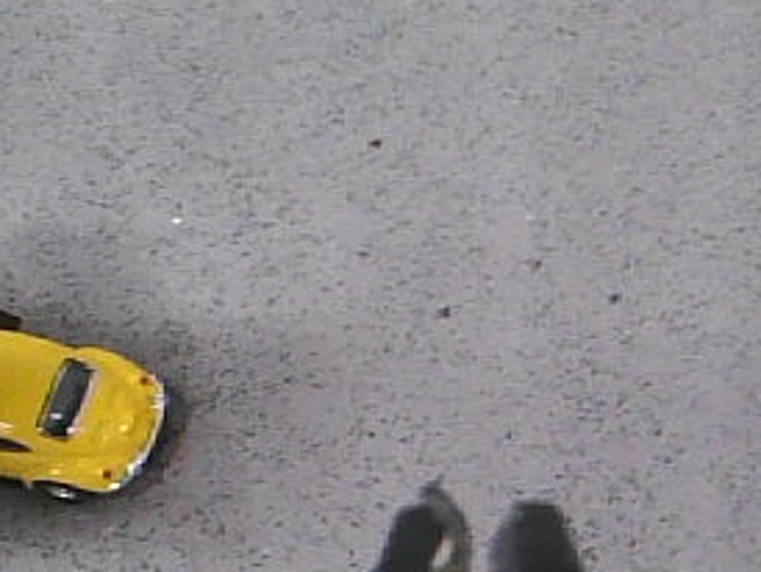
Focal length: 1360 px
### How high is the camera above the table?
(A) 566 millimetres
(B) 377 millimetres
(B)

